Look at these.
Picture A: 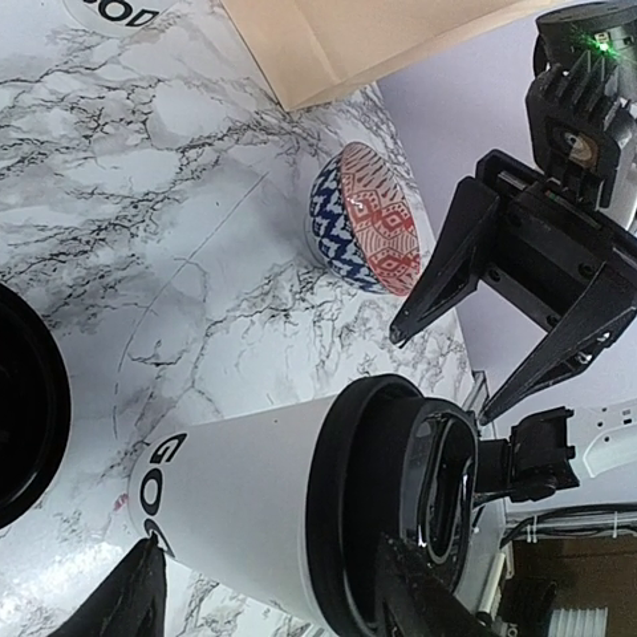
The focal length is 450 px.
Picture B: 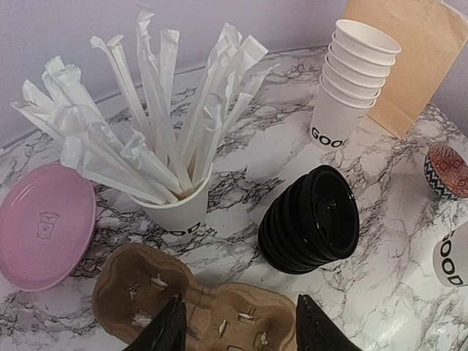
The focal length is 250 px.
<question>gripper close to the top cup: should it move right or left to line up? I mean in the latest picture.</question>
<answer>right</answer>
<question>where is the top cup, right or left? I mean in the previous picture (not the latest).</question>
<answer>left</answer>
